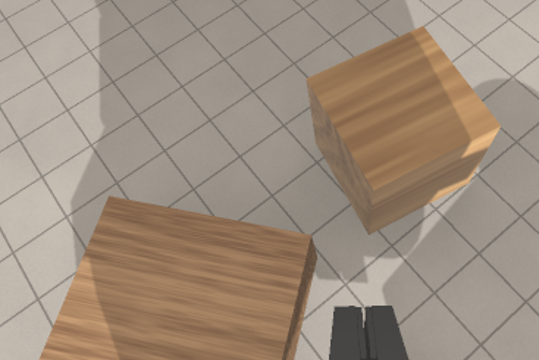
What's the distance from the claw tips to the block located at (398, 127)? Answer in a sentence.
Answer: Distance is 58 millimetres.
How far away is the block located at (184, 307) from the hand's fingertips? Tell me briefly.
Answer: About 49 millimetres straight-line.
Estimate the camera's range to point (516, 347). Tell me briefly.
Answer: Close to 145 millimetres.
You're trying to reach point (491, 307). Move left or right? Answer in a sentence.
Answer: I'm going with right.
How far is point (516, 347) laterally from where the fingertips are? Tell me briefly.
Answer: For point (516, 347): 48 millimetres right.
